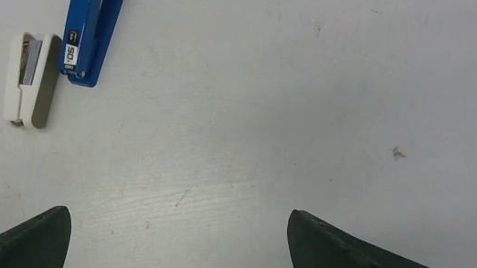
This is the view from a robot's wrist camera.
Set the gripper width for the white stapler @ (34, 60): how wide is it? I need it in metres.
Around 0.049 metres.
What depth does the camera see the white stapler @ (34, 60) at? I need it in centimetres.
Around 38.0 centimetres.
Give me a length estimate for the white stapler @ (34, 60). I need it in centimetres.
Around 9.8 centimetres.
